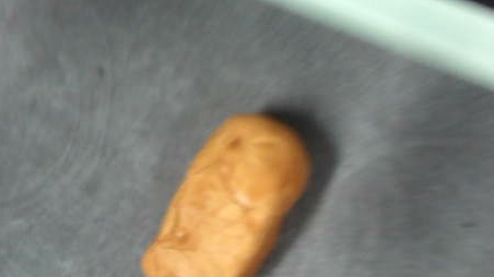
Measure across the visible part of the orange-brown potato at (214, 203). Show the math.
Actual span: about 4.6 cm
Edges: (180, 185), (275, 237)
Span in the image = sqrt((275 - 180)^2 + (237 - 185)^2) = 108 px
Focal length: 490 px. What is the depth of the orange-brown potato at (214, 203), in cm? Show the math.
Depth = focal length * actual span / span in the image = 490 * 4.6 / 108 = 20.9 cm
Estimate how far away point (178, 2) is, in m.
0.26
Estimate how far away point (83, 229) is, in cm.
27.2
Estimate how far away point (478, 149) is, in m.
0.22
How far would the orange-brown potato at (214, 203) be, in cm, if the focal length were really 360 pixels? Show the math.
Depth = focal length * actual span / span in the image = 360 * 4.6 / 108 = 15.3 cm
